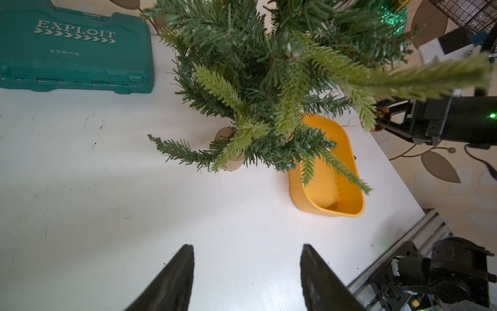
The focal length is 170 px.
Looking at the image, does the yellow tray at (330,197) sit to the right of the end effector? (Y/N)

Y

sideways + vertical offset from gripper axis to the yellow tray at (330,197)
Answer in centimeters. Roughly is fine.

right: 21cm, down: 20cm

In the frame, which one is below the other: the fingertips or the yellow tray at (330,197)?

the fingertips

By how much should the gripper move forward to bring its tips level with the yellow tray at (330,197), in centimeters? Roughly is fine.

roughly 28cm

